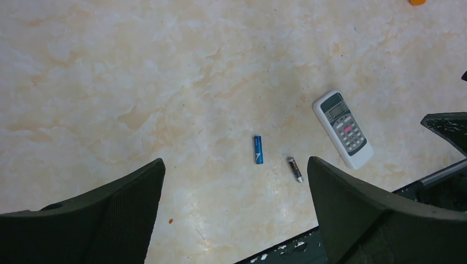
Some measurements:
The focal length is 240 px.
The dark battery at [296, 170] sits 24.5 cm from the gripper's fingertips.
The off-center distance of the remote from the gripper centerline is 16.1 cm to the right.
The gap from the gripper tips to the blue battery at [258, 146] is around 21.2 cm.
